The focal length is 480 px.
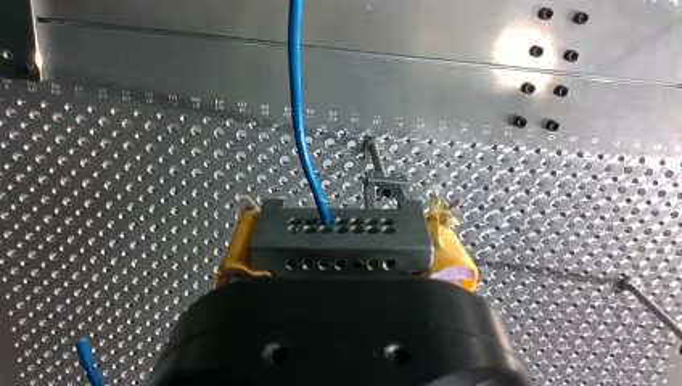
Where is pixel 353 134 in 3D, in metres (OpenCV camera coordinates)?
(0.012, -0.058, 0.436)

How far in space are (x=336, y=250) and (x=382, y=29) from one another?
0.33 m

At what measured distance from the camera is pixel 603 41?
0.41 metres

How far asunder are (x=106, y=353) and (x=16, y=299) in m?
0.10

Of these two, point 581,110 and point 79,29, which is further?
point 581,110

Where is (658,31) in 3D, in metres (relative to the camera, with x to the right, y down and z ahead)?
(0.270, -0.141, 0.407)

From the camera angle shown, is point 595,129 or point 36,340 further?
point 36,340

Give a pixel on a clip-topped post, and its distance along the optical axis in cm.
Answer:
(378,177), 33.1 cm

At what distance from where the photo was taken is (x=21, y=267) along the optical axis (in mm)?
478

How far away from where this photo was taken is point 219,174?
17.75 inches

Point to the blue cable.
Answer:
[298,103]

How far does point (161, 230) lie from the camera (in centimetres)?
46.7

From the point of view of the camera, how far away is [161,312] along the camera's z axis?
50.2cm

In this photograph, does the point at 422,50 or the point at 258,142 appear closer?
the point at 422,50

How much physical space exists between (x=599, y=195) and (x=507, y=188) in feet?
0.29

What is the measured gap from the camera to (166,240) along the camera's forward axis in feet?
1.55

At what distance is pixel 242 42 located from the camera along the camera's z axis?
0.41m

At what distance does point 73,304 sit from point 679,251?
619 mm

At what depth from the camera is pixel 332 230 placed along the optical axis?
118mm

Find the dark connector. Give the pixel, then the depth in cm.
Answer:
[336, 234], 11.7 cm
